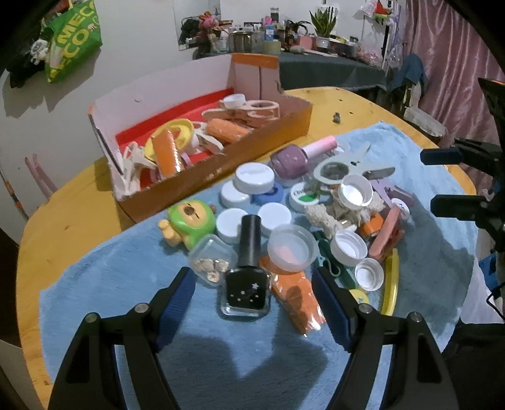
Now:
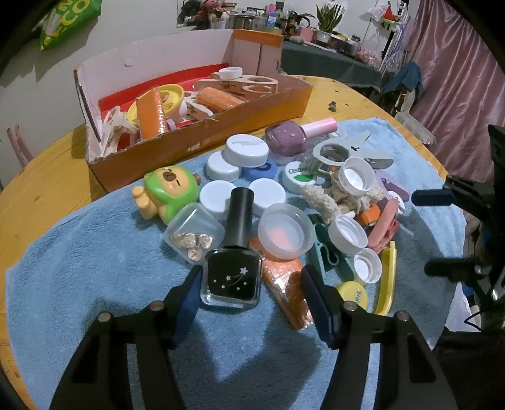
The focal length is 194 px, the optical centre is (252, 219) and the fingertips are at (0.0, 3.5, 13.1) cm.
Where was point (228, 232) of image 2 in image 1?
[241, 255]
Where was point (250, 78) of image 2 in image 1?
[253, 104]
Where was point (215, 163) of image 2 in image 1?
[228, 193]
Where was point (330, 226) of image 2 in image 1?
[332, 241]
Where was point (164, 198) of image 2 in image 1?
[186, 230]
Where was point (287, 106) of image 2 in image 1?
[289, 128]
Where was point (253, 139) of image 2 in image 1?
[260, 167]
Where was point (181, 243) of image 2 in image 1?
[201, 268]
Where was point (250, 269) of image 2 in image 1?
[261, 284]
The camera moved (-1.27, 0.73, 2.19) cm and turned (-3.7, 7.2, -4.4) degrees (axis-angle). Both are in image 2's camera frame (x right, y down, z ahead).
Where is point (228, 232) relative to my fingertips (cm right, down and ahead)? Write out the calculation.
In image 1: (241, 255)
Lens distortion: small
With the camera's turn undone = (241, 255) rotated by (3.7, -7.2, 4.4) degrees = (214, 241)
Disparity in x = 214 - 228 = -14 px
Pixels from centre = 214 - 252 = -38 px
Depth = (focal length * move right - pixels from centre * move ahead) / disparity = (194 * (-1.27) - (-38) * 2.19) / (-14) = (-246.38 - (-83.22)) / (-14) = -163.16 / (-14) = 11.7 cm
Right of the camera = (x - centre x) * depth / focal length = (228 - 252) * 11.7 / 194 = -1.4 cm
Down from the camera = (y - centre y) * depth / focal length = (232 - 219) * 11.7 / 194 = 0.8 cm
From the fingertips = (right, down, depth) - fingertips = (-1.4, 0.8, 11.7) - (0.0, 3.5, 13.1) = (-1.4, -2.7, -1.4) cm
Between the fingers? no
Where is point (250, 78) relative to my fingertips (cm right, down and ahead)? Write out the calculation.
In image 1: (253, 104)
Lens distortion: too large to triangulate
Depth by eye: about 21.2 cm
Right of the camera: about -0.4 cm
Down from the camera: about -19.1 cm
From the fingertips = (right, down, depth) - fingertips = (-0.4, -19.1, 21.2) - (0.0, 3.5, 13.1) = (-0.4, -22.6, 8.1) cm
Between the fingers? no
